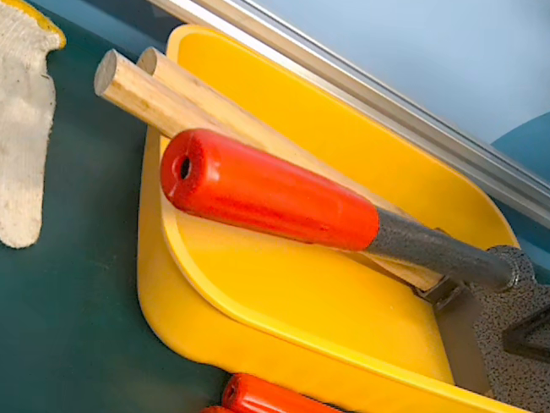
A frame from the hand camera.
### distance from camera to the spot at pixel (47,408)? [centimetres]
25.0

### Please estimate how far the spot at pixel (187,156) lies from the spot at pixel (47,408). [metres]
0.128

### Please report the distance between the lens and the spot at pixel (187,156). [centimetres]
26.4

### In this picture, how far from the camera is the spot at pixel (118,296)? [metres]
0.313

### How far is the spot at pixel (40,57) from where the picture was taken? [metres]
0.380

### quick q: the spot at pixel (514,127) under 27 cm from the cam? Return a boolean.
False

